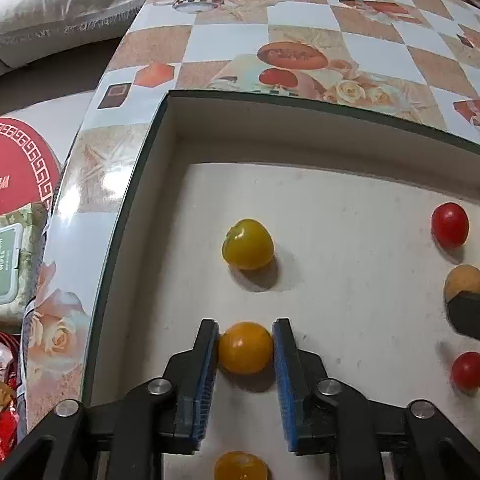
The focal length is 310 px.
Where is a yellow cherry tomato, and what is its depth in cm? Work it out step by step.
Location: (247, 249)
Endpoints: (230, 264), (266, 229)
Size in pixels = √((266 - 230)² + (264 - 229)²) = 50 px
Actual size ≈ 2.1 cm
Depth = focal length · actual size / size in pixels = 310 · 2.1 / 50 = 13.0 cm
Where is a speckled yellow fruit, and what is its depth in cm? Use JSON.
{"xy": [465, 279], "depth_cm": 12.0}
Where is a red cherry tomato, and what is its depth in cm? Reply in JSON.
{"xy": [448, 220], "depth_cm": 13.2}
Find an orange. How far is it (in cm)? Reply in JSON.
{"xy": [247, 344], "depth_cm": 11.1}
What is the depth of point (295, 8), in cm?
22.7
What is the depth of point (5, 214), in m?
0.302
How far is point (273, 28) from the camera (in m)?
0.212
